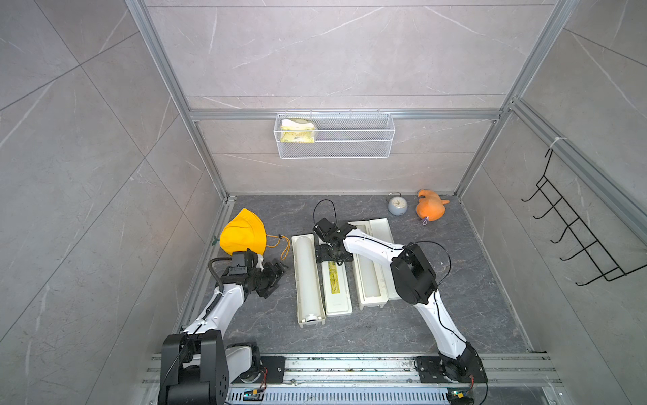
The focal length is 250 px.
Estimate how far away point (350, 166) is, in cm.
114.6
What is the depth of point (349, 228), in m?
0.755
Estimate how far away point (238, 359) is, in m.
0.577
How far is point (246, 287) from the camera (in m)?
0.641
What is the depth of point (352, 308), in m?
0.861
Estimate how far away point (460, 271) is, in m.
0.968
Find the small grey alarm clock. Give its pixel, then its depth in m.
(397, 205), 1.132 m
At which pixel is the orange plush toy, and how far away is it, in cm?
(431, 207), 107.7 cm
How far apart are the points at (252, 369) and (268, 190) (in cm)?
81.9
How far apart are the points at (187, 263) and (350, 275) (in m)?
0.630
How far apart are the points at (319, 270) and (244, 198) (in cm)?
55.0
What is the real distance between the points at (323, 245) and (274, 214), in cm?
36.3
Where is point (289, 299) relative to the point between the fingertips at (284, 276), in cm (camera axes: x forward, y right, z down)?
1.8, 1.6, 8.8
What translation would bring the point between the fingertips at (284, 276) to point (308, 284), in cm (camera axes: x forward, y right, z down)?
-0.5, 8.7, 2.8
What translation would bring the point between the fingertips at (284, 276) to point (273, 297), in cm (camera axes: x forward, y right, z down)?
2.3, -4.3, 8.5
